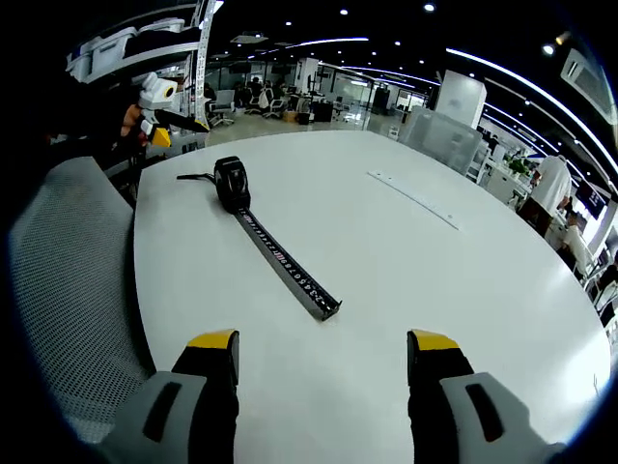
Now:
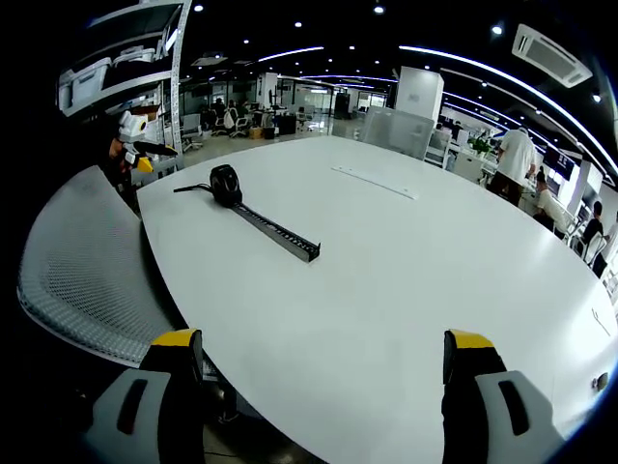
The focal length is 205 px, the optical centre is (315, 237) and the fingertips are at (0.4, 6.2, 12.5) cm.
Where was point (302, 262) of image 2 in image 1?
[312, 318]
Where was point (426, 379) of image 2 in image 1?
out of view
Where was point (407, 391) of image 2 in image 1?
out of view
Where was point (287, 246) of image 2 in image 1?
[296, 290]
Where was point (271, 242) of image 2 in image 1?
[277, 278]
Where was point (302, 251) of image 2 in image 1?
[315, 305]
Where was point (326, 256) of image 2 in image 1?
[346, 313]
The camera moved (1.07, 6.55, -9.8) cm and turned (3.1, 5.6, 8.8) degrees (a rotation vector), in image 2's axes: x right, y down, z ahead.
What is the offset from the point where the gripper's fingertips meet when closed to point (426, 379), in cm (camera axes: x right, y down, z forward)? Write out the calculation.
In image 1: out of view, so can't triangulate
Depth by eye ≈ 16.7 cm
Right of the camera ≈ 12.6 cm
Down from the camera ≈ 16.1 cm
Offset = (right, down, depth) - fingertips = (12.6, 16.1, 16.7) - (0.4, 6.2, 12.5) = (12.2, 9.9, 4.2) cm
Is that point where the fingertips would close? no
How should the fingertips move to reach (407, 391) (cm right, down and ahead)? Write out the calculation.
In image 1: out of view, so can't triangulate
Depth by eye ≈ 15.8 cm
Right of the camera ≈ 9.8 cm
Down from the camera ≈ 16.6 cm
Offset = (right, down, depth) - fingertips = (9.8, 16.6, 15.8) - (0.4, 6.2, 12.5) = (9.4, 10.4, 3.3) cm
Is that point where the fingertips would close? no
